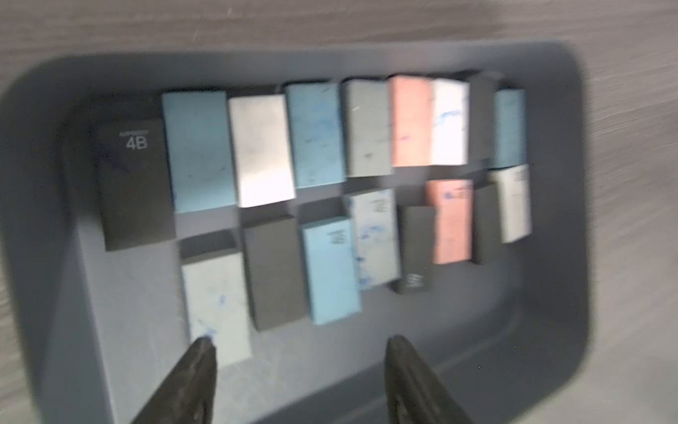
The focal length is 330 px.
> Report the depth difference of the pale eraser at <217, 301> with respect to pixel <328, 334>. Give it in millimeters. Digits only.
-42
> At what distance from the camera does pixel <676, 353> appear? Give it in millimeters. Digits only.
418
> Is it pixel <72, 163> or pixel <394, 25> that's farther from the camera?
pixel <394, 25>
